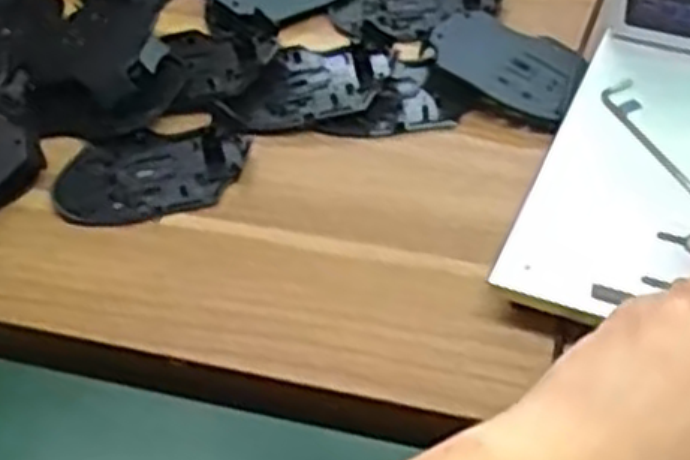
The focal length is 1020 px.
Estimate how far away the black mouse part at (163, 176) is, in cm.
61.3
